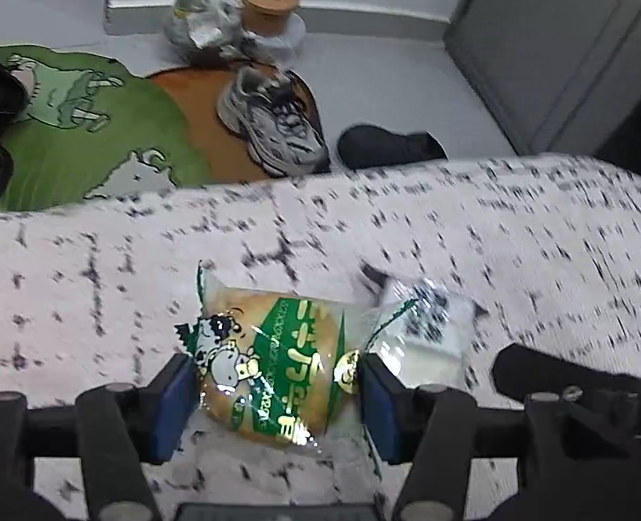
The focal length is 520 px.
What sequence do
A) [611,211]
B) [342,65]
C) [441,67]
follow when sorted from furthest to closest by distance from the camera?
[441,67], [342,65], [611,211]

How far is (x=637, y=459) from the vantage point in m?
0.067

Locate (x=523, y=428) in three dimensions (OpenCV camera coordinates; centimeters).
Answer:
(4.1, 3.3, 9.3)

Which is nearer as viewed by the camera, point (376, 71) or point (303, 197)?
point (303, 197)

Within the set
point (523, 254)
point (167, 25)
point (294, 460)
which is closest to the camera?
point (294, 460)

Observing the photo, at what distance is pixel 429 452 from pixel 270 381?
70mm

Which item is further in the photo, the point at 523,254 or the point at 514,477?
the point at 523,254

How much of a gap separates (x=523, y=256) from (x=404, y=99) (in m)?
0.969

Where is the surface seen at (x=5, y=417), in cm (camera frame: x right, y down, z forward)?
(-5.7, 2.9, 7.8)

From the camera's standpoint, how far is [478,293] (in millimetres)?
294

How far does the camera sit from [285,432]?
137 mm

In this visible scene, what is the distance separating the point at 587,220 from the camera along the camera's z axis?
339 mm

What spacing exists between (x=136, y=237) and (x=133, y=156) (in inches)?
26.86

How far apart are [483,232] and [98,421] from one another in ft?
0.886

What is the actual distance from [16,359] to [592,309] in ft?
1.043

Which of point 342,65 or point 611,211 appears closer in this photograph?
point 611,211

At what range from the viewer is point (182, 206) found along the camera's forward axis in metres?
0.278

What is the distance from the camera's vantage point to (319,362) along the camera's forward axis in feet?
0.469

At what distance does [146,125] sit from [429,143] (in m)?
0.573

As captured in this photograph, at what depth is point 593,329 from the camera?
0.899 ft

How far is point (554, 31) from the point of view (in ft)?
3.293

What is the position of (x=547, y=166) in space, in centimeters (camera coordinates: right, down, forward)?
(18.3, -7.3, 37.9)

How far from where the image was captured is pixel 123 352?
232 mm
